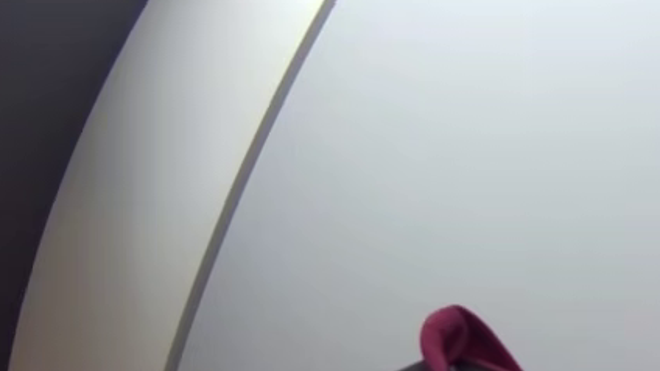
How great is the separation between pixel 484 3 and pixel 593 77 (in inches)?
8.69

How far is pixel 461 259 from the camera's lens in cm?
63.2

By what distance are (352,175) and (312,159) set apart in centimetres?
8.3

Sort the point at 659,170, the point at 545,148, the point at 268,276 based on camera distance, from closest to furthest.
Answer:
1. the point at 659,170
2. the point at 545,148
3. the point at 268,276

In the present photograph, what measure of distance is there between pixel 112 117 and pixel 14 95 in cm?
24.8

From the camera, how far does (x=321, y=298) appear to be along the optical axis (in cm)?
71.5

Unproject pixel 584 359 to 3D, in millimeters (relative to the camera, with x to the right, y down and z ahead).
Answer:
(270, 187, 509)

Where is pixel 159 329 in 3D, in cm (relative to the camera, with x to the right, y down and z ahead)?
(-29.5, 23.3, 85.4)

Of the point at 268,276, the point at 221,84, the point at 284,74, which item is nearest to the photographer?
the point at 268,276

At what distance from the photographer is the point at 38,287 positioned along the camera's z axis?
44.82 inches

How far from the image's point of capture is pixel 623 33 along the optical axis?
2.050 ft

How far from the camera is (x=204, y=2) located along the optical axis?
1.13 metres

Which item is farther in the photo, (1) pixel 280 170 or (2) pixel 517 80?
(1) pixel 280 170

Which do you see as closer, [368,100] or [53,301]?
[368,100]

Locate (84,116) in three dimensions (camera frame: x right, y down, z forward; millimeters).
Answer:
(-596, -173, 1195)

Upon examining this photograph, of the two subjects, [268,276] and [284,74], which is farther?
[284,74]

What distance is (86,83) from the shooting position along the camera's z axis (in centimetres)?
118.4

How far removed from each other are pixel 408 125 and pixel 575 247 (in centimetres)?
29.4

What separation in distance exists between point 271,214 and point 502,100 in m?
0.38

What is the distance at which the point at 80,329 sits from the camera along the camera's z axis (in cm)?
99.4

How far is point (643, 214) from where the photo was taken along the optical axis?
0.53 meters

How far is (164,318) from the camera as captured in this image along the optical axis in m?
0.85

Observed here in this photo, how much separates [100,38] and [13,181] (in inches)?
15.19
